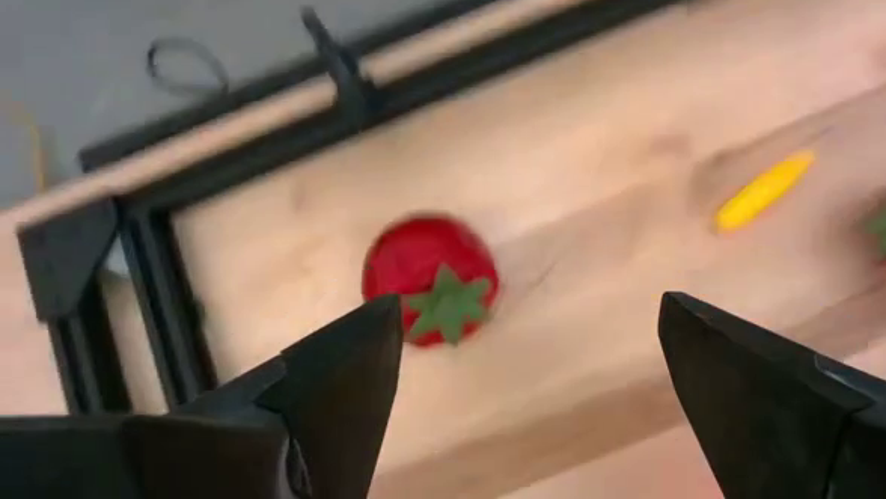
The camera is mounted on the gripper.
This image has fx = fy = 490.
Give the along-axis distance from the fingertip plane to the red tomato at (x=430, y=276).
~108 mm
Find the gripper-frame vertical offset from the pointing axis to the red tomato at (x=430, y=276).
41 mm down
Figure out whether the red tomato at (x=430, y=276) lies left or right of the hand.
Left
